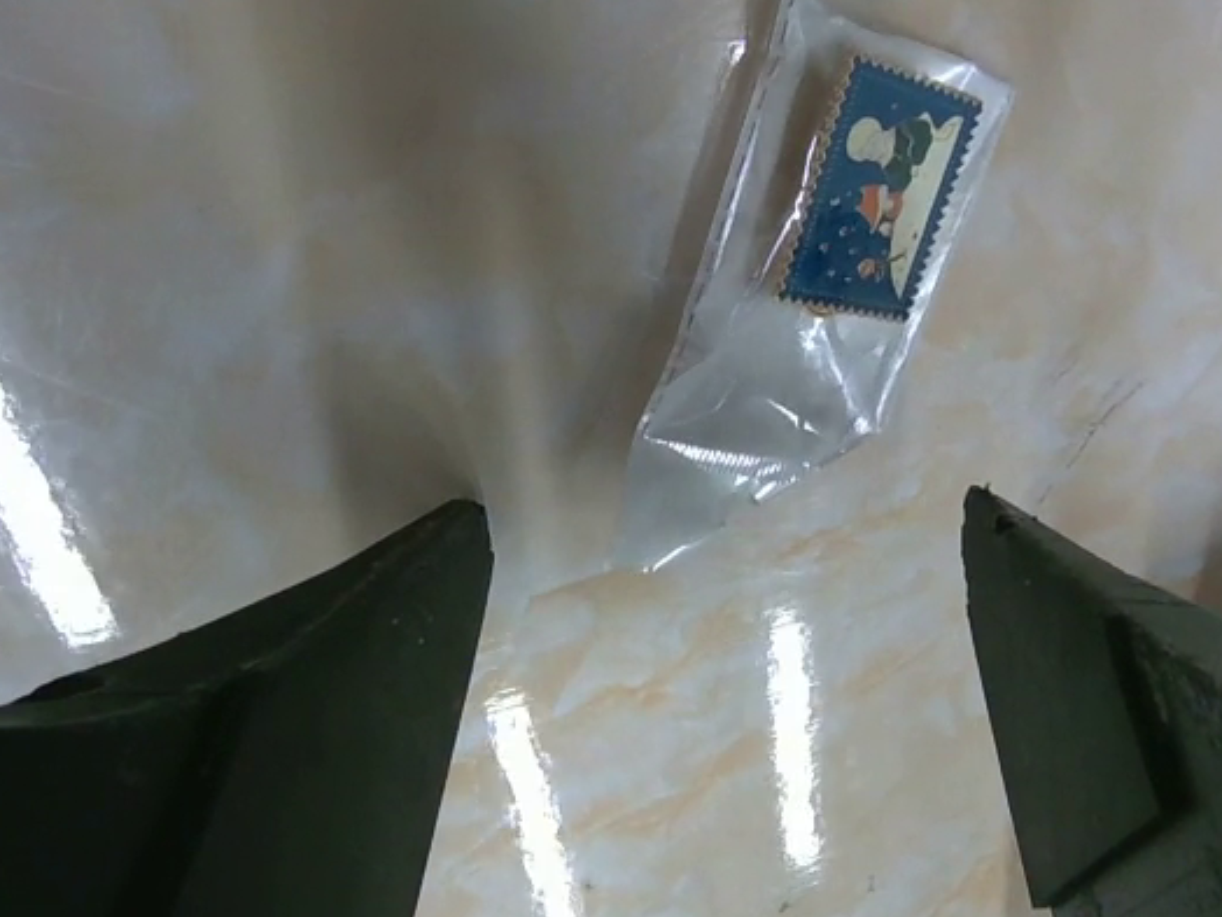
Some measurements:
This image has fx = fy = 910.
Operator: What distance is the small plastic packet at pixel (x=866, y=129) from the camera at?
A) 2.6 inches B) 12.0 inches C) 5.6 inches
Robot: C) 5.6 inches
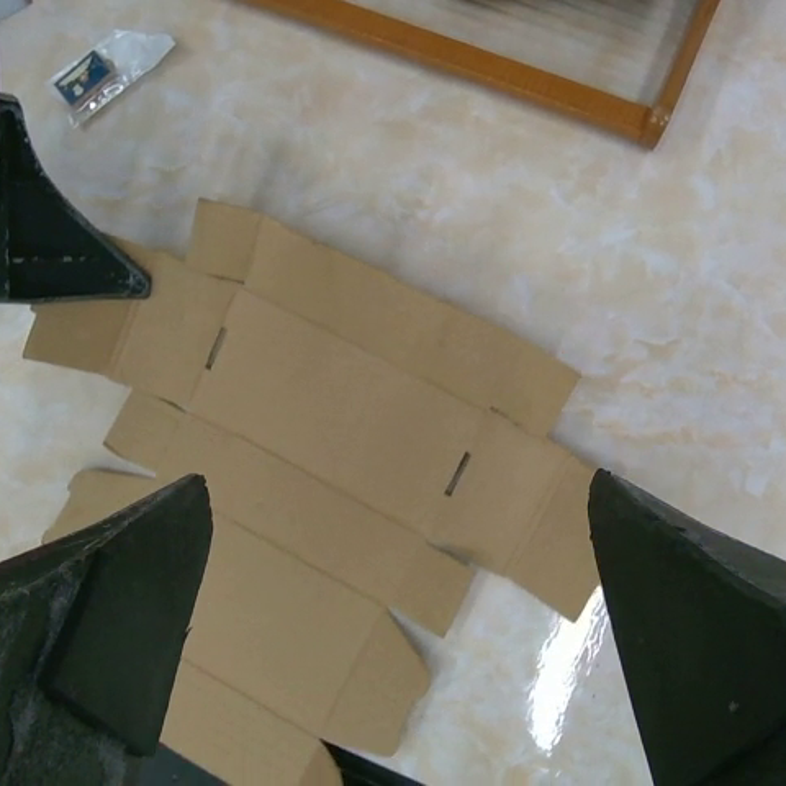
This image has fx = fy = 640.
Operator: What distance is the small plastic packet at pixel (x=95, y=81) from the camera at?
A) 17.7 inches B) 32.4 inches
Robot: A) 17.7 inches
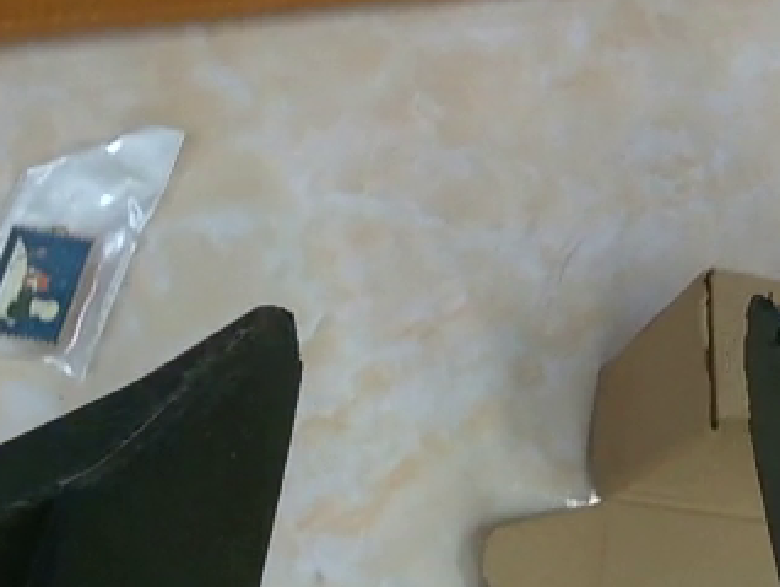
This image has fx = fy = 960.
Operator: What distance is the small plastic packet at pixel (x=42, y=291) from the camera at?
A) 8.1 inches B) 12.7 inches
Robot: B) 12.7 inches
